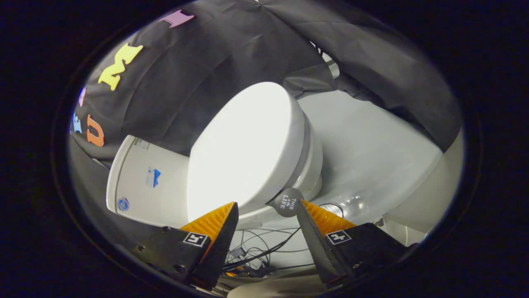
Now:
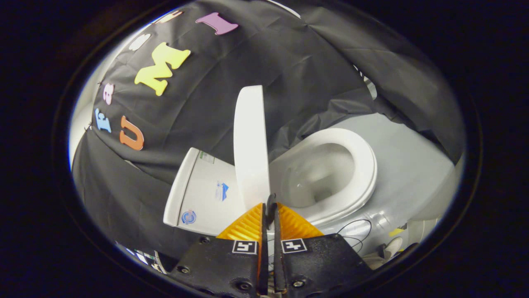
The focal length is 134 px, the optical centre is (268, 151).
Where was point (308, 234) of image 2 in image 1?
on the gripper
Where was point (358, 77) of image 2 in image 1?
[315, 53]
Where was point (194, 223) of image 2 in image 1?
[128, 210]
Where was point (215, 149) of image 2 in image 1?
[166, 137]
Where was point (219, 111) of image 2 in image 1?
[166, 97]
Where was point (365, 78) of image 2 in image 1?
[323, 54]
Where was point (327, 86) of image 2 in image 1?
[280, 64]
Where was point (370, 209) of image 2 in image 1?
[328, 197]
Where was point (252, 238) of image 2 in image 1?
on the gripper
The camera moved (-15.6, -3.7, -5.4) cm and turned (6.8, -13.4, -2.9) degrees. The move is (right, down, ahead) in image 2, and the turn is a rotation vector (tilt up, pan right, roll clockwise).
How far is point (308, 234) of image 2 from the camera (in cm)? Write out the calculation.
Same point in image 1: it moves with the camera, so can't triangulate
Depth ≈ 7.3 cm
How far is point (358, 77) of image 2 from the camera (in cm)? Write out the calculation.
Same point in image 1: (315, 53)
Lens distortion: too large to triangulate
Depth ≈ 61.8 cm
